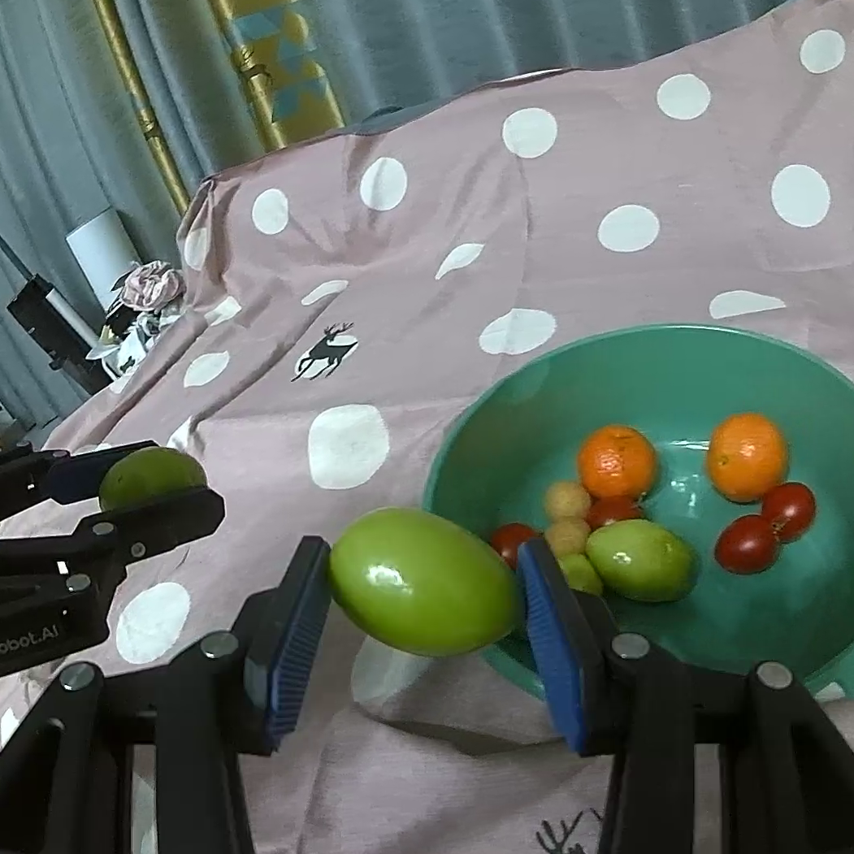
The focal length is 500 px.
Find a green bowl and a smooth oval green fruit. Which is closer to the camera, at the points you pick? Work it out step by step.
Green bowl: pixel (834, 610), depth: about 15.3 cm
Smooth oval green fruit: pixel (415, 581), depth: about 10.0 cm
Depths: 10.0 < 15.3
Answer: smooth oval green fruit
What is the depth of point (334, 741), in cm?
17.0
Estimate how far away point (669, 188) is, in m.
0.456
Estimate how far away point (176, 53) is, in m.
0.790
